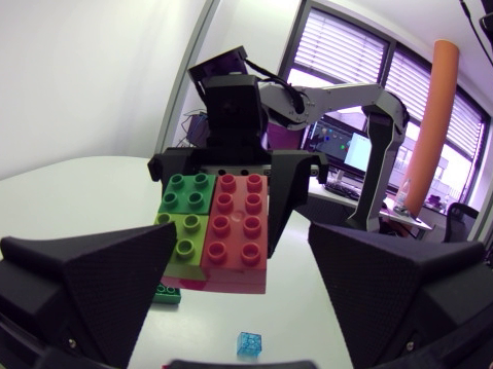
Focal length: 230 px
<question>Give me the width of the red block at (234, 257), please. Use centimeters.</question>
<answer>About 2.9 cm</answer>
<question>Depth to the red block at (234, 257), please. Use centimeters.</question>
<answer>About 10.4 cm</answer>
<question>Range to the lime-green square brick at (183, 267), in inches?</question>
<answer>About 4.0 in</answer>
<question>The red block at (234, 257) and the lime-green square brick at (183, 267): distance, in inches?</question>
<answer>About 1.0 in</answer>
